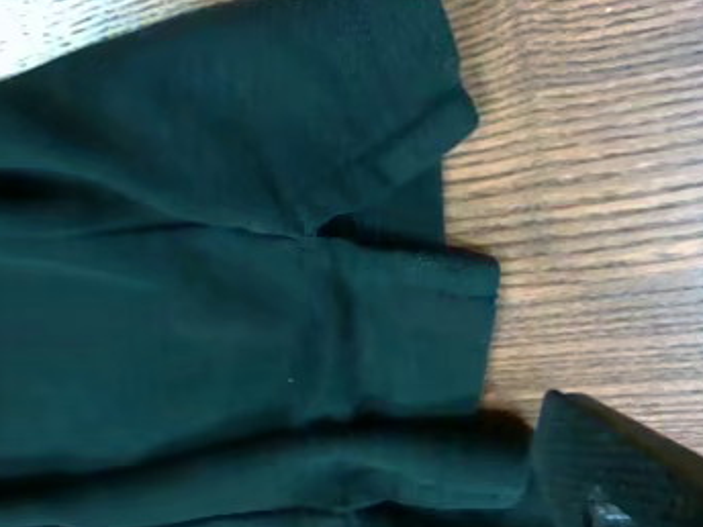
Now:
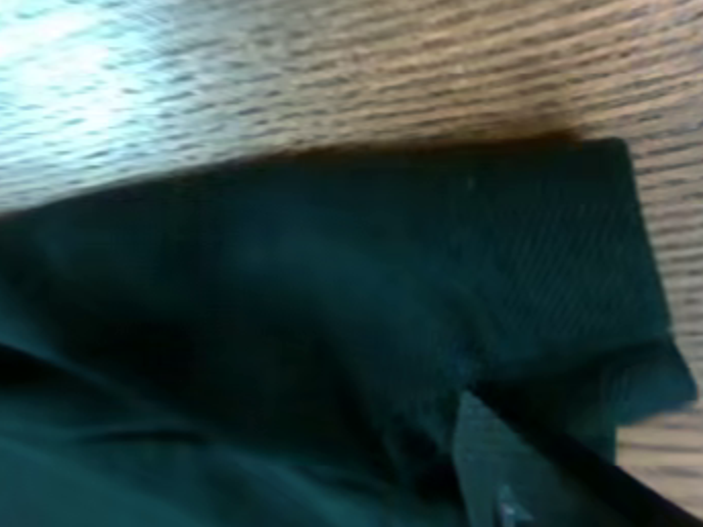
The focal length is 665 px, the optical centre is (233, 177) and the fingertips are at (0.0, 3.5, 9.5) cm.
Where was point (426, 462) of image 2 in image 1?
[325, 218]
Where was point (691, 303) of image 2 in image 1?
[474, 75]
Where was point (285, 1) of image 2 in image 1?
out of view
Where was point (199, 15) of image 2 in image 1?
out of view
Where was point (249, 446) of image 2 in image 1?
[204, 224]
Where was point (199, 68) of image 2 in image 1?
out of view
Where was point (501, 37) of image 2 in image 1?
out of view
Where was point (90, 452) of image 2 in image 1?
[85, 246]
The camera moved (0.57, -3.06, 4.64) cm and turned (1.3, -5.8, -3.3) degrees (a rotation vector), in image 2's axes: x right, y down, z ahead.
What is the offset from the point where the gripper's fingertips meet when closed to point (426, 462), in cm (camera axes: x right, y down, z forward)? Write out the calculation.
Match in image 1: (325, 218)
Lens distortion: small
Without the rotation = (325, 218) rotated by (-1.3, 5.8, 3.3) degrees = (392, 241)
Disparity in y = 241 - 462 = -221 px
Pixels from centre = 241 - 177 = 64 px
Depth = (focal length × move down - pixels from centre × move ahead) / disparity = (665 × (-3.06) - 64 × 4.64) / (-221) = (-2034.9 - 296.96) / (-221) = -2331.86 / (-221) = 10.6 cm
Right of the camera = (x - centre x) × depth / focal length = (426 - 233) × 10.6 / 665 = 3.1 cm
Down from the camera = (y - centre y) × depth / focal length = (462 - 177) × 10.6 / 665 = 4.5 cm
From the fingertips = (right, down, depth) - fingertips = (3.1, 4.5, 10.6) - (0.0, 3.5, 9.5) = (3.1, 1.0, 1.1) cm
Would the fingertips close on that exact spot? maybe
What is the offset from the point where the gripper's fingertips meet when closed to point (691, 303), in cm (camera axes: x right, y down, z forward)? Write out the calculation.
Match in image 1: (474, 75)
Lens distortion: small
Without the rotation = (474, 75) rotated by (-1.3, 5.8, 3.3) degrees = (558, 103)
Disparity in y = 103 - 303 = -200 px
Pixels from centre = 103 - 177 = -74 px
Depth = (focal length × move down - pixels from centre × move ahead) / disparity = (665 × (-3.06) - (-74) × 4.64) / (-200) = (-2034.9 - (-343.36)) / (-200) = -1691.54 / (-200) = 8.5 cm
Right of the camera = (x - centre x) × depth / focal length = (691 - 233) × 8.5 / 665 = 5.9 cm
Down from the camera = (y - centre y) × depth / focal length = (303 - 177) × 8.5 / 665 = 1.6 cm
From the fingertips = (right, down, depth) - fingertips = (5.9, 1.6, 8.5) - (0.0, 3.5, 9.5) = (5.9, -1.9, -1.0) cm
Would the fingertips close on that exact spot? no
